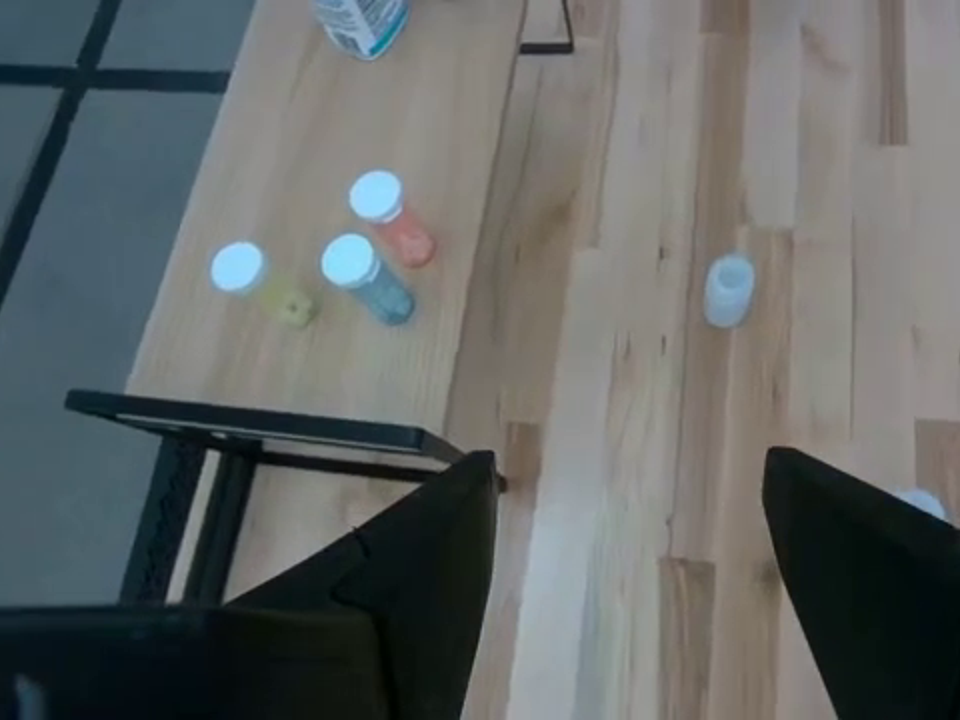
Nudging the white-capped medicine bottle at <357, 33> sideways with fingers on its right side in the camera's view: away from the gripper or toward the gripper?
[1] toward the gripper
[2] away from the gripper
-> [2]
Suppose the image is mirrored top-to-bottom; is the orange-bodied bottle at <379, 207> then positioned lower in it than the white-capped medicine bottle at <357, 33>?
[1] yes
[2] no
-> [2]
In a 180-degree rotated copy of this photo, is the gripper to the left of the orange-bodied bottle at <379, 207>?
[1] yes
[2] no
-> [1]
